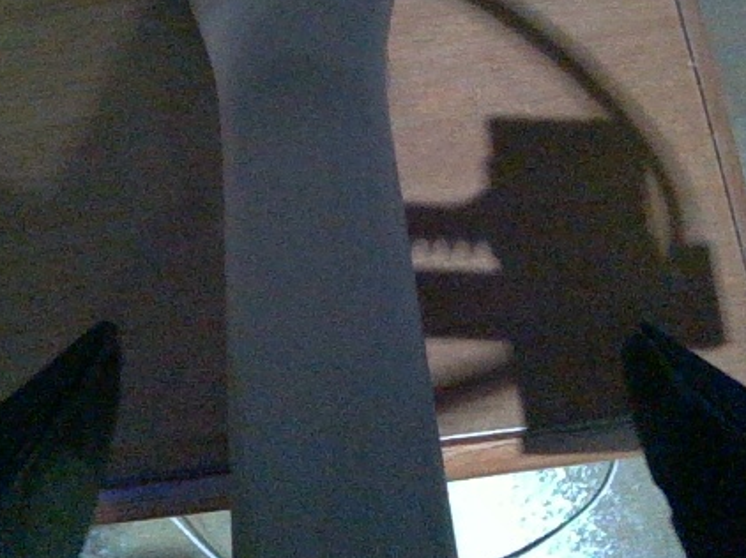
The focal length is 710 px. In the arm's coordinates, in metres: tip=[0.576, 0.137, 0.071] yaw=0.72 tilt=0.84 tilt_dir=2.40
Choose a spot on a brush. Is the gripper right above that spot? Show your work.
Brush: pixel (296, 60)
Going straight down, the gripper lands at: (366, 348)
Gap right in the picture ≈ -0.008 m
Gap up in the picture ≈ 0.036 m
Picture right, in the arm's axes = (cos(yaw), sin(yaw)) = (cos(0.72), sin(0.72)) = (0.752, 0.659)
Picture up, in the arm's axes = (-sin(yaw), cos(yaw)) = (-0.659, 0.752)
Move = gap right × picture right + gap up × picture up = -0.008 × (0.752, 0.659) + 0.036 × (-0.659, 0.752) = (-0.030, 0.022) m
Target = tip + move = (0.576, 0.137) + (-0.030, 0.022) = (0.546, 0.159) m
Distance to move = √((-0.030)² + 0.022²) = 0.037 m
Lined up (within 0.02 m)? 0.037 ≥ 0.02, so no
